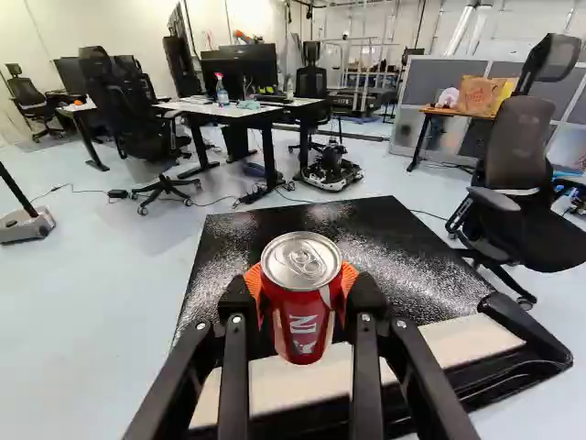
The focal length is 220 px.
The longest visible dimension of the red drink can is 11 cm.
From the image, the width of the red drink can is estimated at 5 cm.
